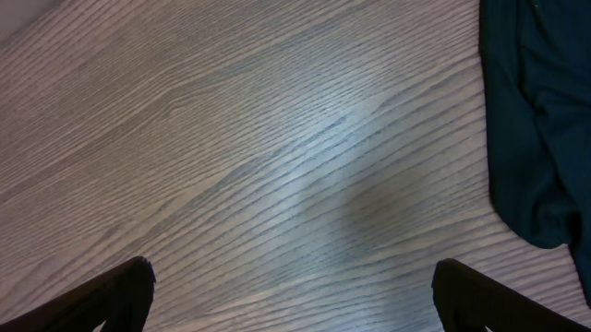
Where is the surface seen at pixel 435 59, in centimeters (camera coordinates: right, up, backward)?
(12.4, 9.2, -25.9)

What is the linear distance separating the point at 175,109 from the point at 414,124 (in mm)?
231

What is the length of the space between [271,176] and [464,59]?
19.8cm

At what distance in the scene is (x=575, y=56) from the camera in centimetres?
21.9

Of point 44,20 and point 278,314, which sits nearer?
point 278,314

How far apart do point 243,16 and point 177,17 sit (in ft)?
0.234

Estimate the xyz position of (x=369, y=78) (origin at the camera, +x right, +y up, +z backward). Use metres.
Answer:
(0.069, 0.078, -0.269)

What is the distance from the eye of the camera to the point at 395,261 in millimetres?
265

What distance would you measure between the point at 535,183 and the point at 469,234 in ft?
0.208

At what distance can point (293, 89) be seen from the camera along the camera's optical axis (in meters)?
0.283

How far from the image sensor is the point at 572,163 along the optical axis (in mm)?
219

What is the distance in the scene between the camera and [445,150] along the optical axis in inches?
10.13

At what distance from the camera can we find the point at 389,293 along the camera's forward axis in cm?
26.7

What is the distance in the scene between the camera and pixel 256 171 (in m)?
0.290

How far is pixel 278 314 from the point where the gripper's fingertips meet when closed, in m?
0.221

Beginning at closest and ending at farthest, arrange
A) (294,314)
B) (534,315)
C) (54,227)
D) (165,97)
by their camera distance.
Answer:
(534,315)
(294,314)
(165,97)
(54,227)

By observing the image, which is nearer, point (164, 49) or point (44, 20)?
point (164, 49)

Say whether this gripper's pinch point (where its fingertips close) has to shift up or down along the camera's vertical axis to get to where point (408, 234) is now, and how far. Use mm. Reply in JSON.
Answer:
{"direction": "down", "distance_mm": 27}

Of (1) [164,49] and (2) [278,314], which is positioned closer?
(2) [278,314]

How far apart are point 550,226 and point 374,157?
141mm

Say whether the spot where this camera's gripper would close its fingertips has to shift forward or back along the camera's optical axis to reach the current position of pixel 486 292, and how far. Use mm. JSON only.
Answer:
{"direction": "back", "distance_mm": 25}

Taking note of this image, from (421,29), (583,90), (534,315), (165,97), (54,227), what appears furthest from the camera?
(54,227)

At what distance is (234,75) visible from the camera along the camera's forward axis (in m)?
0.294

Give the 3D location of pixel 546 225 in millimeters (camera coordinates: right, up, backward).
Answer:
(193, -46, -226)

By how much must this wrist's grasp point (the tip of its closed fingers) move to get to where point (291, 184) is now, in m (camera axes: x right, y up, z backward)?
(-0.001, 0.016, -0.189)

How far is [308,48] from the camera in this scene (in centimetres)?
28.0

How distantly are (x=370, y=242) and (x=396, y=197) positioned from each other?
0.046 m
